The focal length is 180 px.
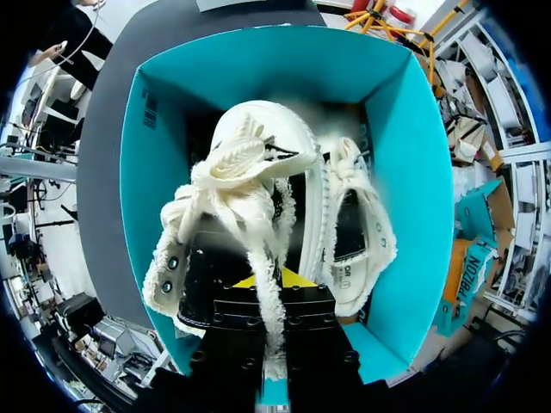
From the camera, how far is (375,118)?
0.671ft

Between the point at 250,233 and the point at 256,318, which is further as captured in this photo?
the point at 250,233

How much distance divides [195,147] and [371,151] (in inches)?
9.82

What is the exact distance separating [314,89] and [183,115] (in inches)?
7.06

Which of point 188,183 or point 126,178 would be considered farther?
point 188,183

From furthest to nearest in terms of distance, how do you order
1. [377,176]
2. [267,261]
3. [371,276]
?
1. [377,176]
2. [371,276]
3. [267,261]

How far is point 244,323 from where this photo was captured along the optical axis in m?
0.07

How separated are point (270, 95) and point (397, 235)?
0.24m

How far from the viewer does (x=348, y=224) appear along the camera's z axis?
7.62 inches

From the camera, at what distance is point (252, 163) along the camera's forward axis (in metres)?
0.10

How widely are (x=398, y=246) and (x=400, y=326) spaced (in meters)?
0.12

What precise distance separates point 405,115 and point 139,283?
12.14 inches

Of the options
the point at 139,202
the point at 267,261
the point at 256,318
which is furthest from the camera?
the point at 139,202

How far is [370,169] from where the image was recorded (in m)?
0.23

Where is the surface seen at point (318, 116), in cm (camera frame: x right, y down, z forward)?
(6.2, -13.2, 24.6)

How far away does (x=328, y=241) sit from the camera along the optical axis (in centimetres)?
15.8

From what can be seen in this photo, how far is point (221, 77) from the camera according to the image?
0.16m

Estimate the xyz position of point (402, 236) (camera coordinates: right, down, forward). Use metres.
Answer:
(0.151, 0.038, 0.178)

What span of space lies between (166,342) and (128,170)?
0.529 feet

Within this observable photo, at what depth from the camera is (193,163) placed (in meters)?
0.22

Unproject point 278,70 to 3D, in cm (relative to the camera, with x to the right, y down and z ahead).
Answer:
(0.2, -14.8, 16.2)

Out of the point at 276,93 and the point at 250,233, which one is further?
the point at 276,93

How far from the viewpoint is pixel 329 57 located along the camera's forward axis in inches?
5.43
